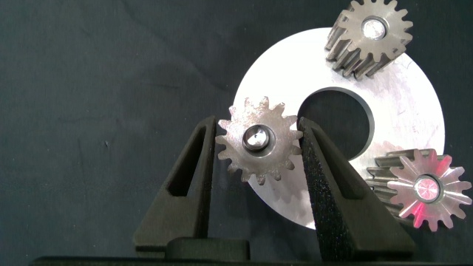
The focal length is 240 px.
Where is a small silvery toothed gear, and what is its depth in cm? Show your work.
Pixel: (260, 137)
Edge pixels: (255, 177), (261, 100)
Apparent span = sqrt((261 - 255)**2 + (177 - 100)**2) = 77 px
True span ~ 3.7 cm
Distance = focal length * true span / apparent span = 240 * 3.7 / 77 = 11.5 cm
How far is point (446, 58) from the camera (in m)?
0.167
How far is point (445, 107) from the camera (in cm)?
16.2
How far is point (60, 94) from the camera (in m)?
0.180
